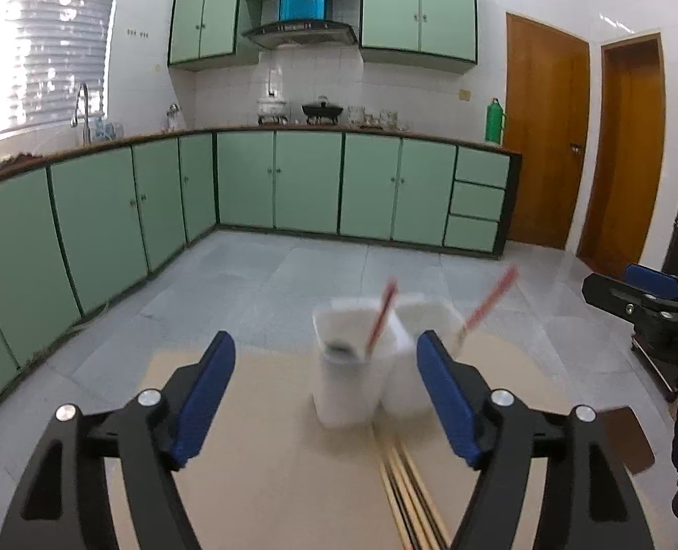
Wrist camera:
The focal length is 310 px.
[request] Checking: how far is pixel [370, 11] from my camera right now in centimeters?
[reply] about 149 cm
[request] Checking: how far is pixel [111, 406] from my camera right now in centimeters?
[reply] about 77 cm
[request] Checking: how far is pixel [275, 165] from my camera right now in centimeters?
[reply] about 200 cm
